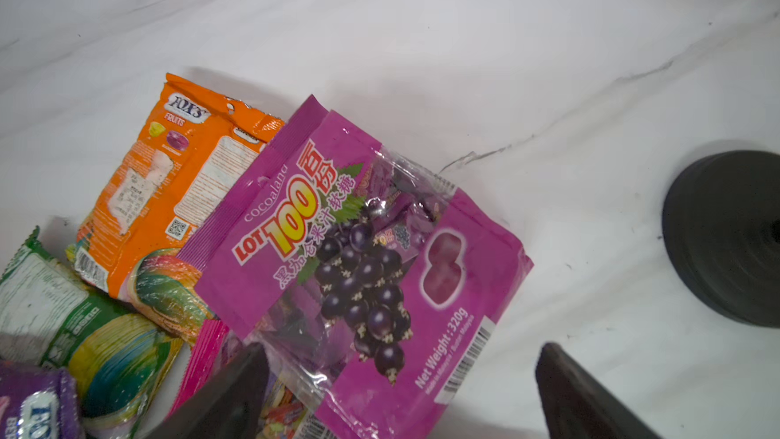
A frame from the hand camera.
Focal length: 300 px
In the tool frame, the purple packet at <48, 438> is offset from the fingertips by 18.8 centimetres to the left, 9.2 centimetres down and 2.3 centimetres forward.
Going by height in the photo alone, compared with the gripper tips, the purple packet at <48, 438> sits lower.
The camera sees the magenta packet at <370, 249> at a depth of 17.2 centimetres.
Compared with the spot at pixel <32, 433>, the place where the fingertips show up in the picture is higher.
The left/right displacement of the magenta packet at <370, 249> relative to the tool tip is 1.9 centimetres to the left.
